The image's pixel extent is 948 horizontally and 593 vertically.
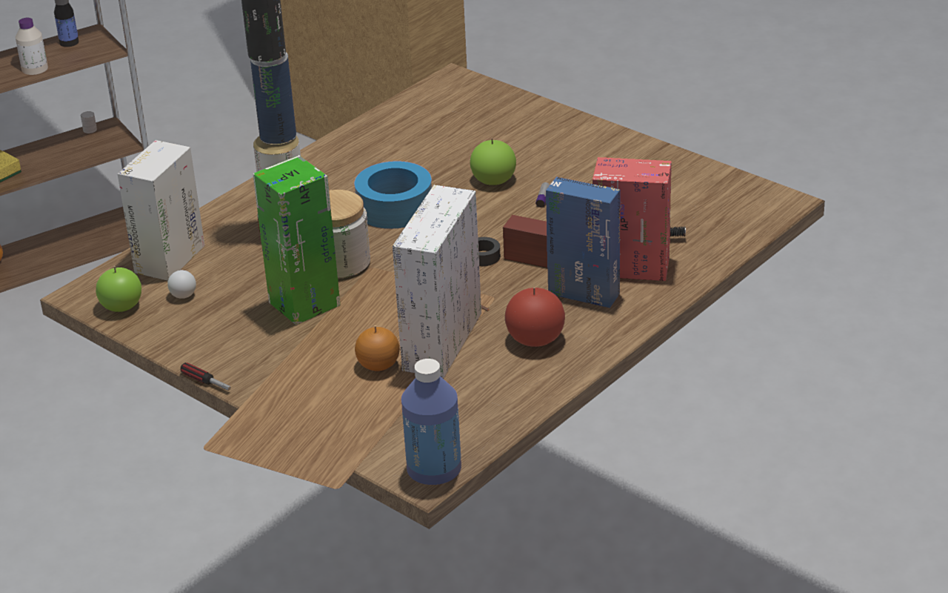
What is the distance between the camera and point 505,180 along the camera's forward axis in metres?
2.861

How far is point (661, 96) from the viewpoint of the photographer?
4842mm

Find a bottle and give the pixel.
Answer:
[431,426]

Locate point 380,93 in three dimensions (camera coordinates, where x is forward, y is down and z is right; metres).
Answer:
(4.471, -0.483, -0.223)

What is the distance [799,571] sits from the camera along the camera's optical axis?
133.05 inches

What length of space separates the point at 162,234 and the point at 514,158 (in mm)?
554

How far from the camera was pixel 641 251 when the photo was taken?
2.625 meters

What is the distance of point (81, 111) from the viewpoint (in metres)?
4.906

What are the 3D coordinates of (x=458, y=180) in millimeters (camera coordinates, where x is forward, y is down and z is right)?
(2895, -178, -23)

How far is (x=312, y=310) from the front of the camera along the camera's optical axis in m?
2.602

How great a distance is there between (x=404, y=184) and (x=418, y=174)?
4.1cm

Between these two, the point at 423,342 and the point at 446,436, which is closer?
the point at 446,436

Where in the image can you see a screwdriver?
(201,375)

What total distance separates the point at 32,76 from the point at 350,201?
63.28 inches

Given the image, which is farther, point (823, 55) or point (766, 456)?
point (823, 55)

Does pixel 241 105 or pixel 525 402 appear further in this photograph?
pixel 241 105

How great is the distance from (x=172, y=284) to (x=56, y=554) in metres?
1.054

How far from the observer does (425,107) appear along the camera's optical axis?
3.090 m

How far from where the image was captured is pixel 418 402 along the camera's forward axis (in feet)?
7.369
